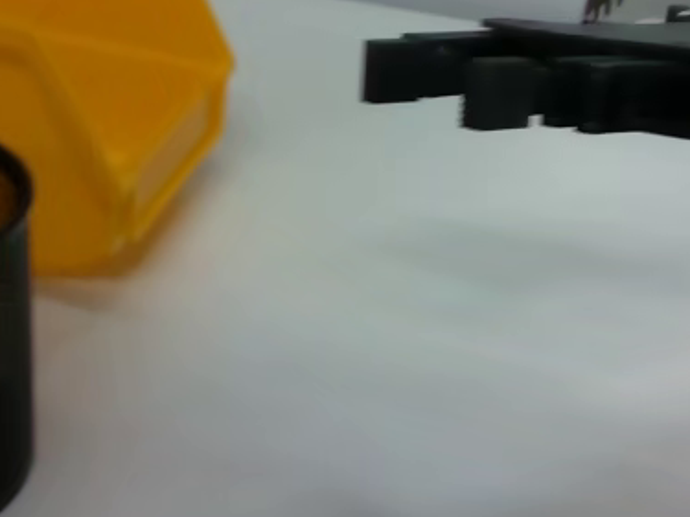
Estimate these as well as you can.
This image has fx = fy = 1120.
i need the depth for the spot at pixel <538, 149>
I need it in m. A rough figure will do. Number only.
0.63
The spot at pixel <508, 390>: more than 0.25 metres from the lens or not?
Yes
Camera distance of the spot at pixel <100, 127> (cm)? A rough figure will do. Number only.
54
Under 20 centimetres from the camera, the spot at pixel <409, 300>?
No
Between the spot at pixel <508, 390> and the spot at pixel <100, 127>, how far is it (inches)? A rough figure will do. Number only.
9
